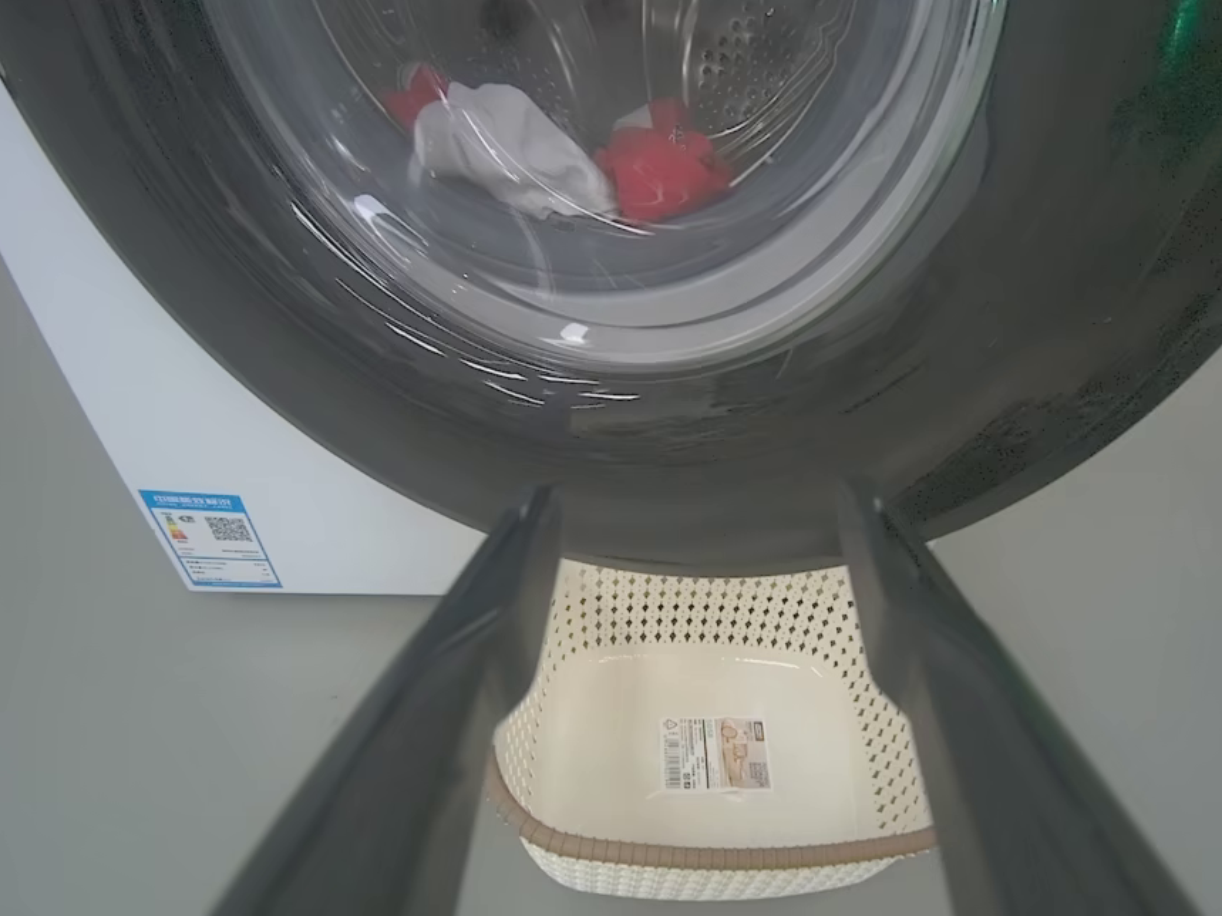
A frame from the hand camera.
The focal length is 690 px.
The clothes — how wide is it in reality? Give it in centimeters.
The real width of the clothes is roughly 6.5 cm.

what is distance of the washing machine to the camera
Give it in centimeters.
The washing machine sits 41.1 cm from the camera.

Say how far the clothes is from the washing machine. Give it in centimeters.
Straight-line distance, the clothes to the washing machine: 35.6 cm.

